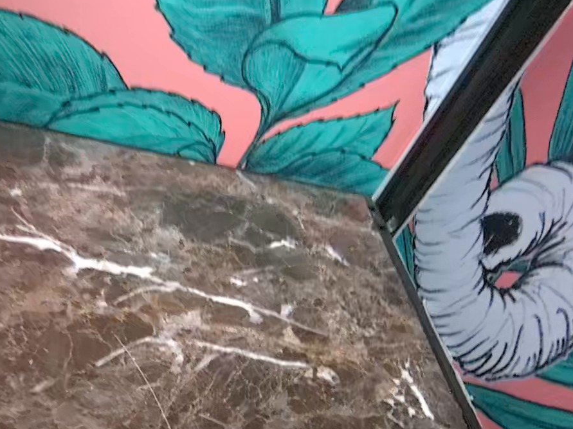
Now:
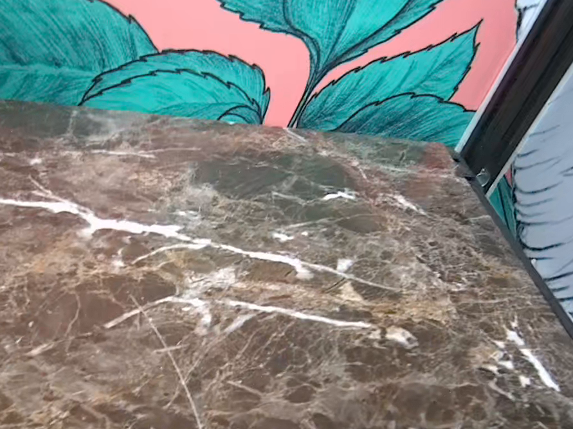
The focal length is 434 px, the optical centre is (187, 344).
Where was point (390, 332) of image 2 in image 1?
[320, 371]
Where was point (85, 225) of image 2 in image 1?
[70, 263]
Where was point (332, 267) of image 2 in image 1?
[277, 312]
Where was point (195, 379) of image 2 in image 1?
[173, 413]
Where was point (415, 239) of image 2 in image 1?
[340, 288]
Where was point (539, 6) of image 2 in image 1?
[440, 98]
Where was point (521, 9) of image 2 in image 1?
[428, 97]
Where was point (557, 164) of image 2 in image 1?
[445, 225]
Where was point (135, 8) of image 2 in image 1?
[108, 47]
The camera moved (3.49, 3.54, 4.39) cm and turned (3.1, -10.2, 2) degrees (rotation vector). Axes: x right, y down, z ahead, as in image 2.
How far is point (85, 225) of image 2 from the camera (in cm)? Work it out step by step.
Match in image 1: (70, 263)
Lens distortion: small, but non-square pixels can throw off triangulation
Estimated depth ≈ 27.0 cm
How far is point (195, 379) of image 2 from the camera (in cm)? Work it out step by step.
Match in image 1: (173, 413)
Lens distortion: small
Corrected for the turn = (173, 413) rotated by (-3.1, 10.2, -2) degrees = (254, 437)
Parallax in x = 254 - 195 = 59 px
Pixels from centre = 254 - 187 = 67 px
Depth = (focal length · move right - pixels from centre · move ahead) / parallax = (434 · 3.49 - 67 · 4.39) / 59 = (1514.66 - 294.13) / 59 = 1220.53 / 59 = 20.7 cm
